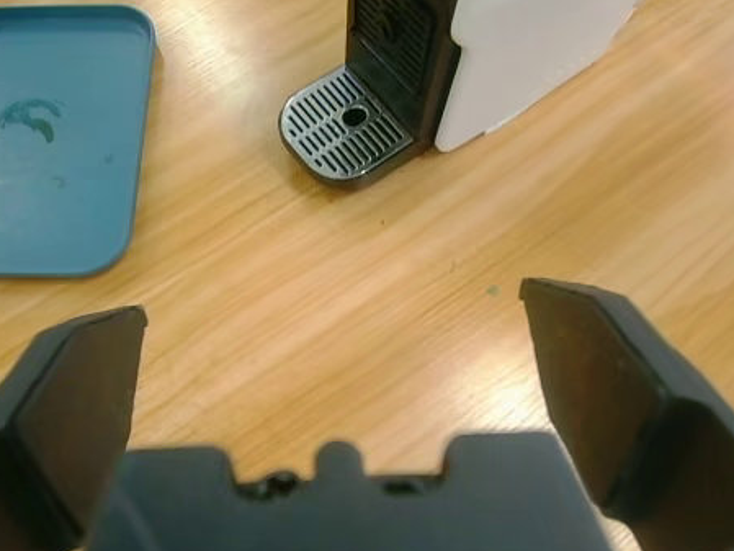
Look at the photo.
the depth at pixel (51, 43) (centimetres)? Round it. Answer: 41 cm
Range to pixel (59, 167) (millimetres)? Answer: 360 mm
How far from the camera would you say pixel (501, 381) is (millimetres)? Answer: 325 mm
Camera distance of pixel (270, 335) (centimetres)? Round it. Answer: 32 cm
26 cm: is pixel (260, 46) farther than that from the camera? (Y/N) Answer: Y
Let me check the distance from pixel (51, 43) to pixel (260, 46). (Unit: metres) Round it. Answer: 0.17 m
